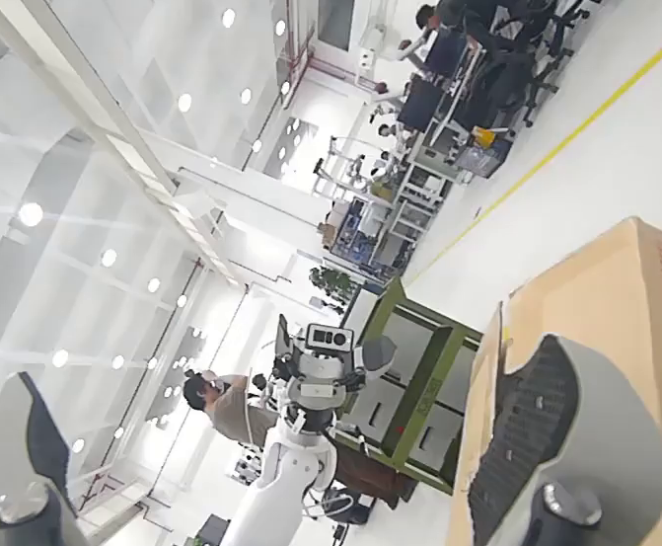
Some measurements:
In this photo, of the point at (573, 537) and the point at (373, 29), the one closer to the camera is the point at (573, 537).
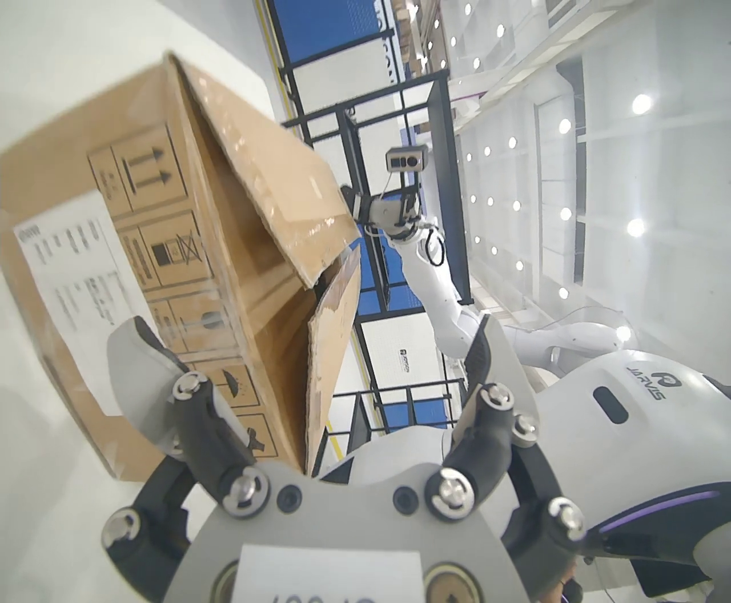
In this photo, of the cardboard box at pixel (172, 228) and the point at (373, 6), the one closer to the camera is the cardboard box at pixel (172, 228).
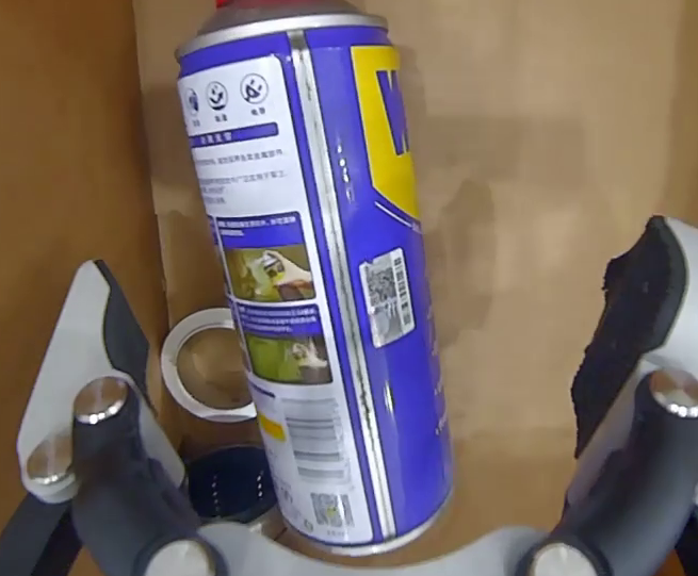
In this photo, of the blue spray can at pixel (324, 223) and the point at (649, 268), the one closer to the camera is the point at (649, 268).
